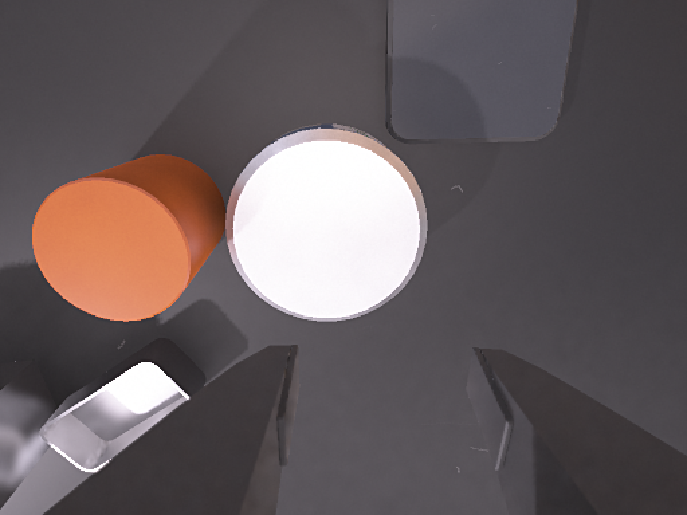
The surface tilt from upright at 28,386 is 0°.
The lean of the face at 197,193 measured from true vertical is 0°.
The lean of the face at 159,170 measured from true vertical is 0°.
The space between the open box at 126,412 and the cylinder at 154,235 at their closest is 0.045 metres.
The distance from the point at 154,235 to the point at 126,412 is 0.150 metres.
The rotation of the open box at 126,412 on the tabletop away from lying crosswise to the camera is 34°.
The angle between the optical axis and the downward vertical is 22°.
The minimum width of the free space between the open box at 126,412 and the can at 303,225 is 0.069 metres.
